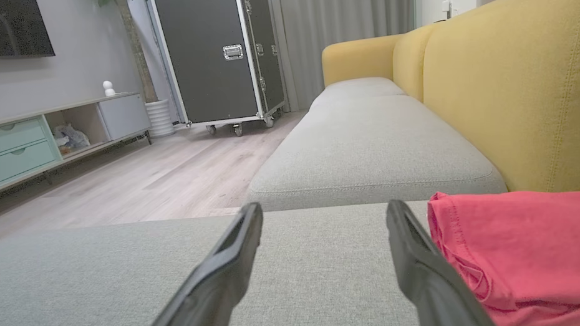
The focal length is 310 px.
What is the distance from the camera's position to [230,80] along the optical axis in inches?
106.30

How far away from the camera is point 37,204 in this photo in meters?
1.92

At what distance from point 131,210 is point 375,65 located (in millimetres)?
2142

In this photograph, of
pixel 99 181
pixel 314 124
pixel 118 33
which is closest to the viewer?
pixel 314 124

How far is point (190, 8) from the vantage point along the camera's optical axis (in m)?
2.56

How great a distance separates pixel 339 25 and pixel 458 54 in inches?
109.56

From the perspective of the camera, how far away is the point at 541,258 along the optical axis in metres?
0.18

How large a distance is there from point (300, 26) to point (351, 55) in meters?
1.13

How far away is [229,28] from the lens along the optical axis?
8.390ft

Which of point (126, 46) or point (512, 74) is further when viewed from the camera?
point (126, 46)

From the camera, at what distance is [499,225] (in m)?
0.21

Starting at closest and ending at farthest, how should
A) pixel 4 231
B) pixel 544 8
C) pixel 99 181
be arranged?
pixel 544 8 → pixel 4 231 → pixel 99 181

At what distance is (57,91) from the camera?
8.537 ft

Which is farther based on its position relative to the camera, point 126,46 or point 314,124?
point 126,46

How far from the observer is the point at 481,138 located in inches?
28.82

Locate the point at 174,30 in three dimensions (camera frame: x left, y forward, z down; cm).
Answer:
(92.6, 264.9, -106.3)

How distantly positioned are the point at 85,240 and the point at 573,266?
0.58 m

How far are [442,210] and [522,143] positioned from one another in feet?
1.52

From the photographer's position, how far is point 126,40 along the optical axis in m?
3.42

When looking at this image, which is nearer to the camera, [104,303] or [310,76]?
[104,303]

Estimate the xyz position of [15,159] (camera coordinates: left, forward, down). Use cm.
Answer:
(162.1, 192.5, -1.6)

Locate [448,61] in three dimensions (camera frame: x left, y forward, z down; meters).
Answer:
(-0.544, 1.029, -0.350)

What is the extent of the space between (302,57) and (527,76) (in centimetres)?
329.6
